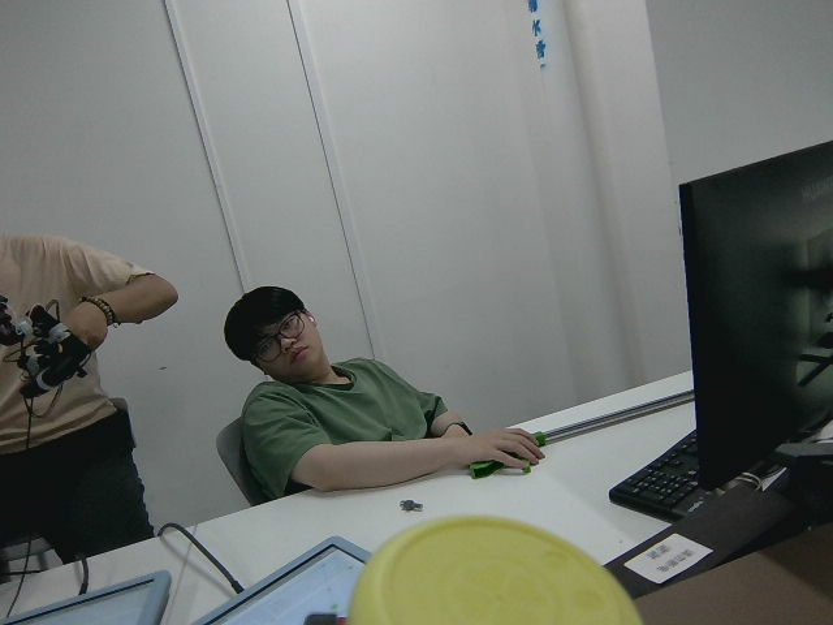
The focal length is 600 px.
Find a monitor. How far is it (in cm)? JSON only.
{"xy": [759, 218], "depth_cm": 61.8}
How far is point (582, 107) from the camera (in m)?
2.146
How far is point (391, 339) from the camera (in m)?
2.416
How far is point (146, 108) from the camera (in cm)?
210.5
